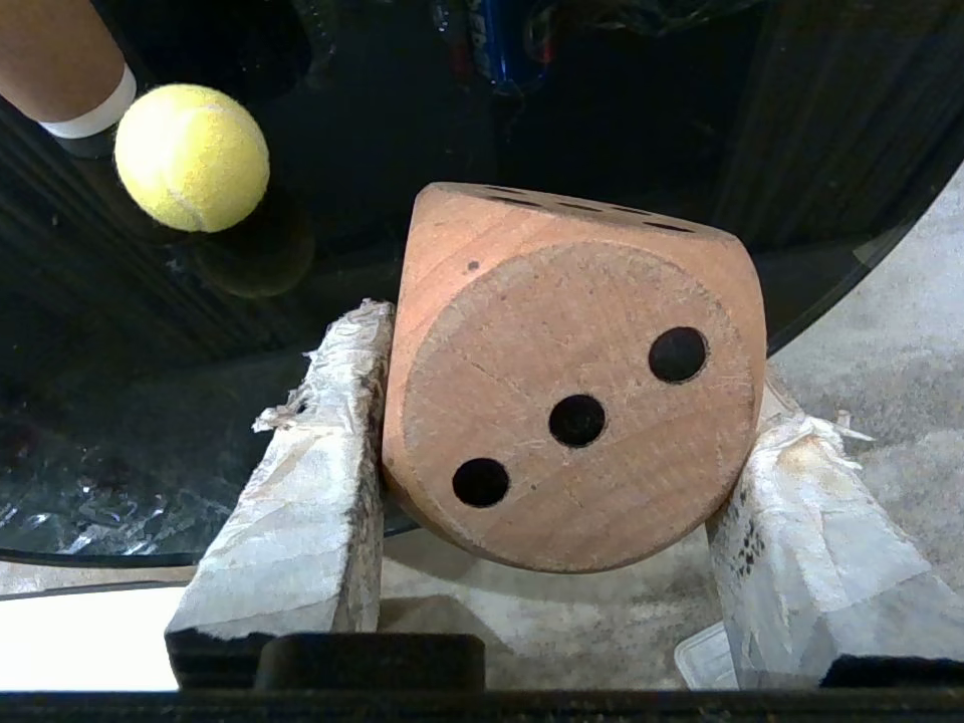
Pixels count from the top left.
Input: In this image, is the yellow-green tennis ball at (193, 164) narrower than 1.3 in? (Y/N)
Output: N
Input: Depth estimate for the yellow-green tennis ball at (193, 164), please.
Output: about 276 mm
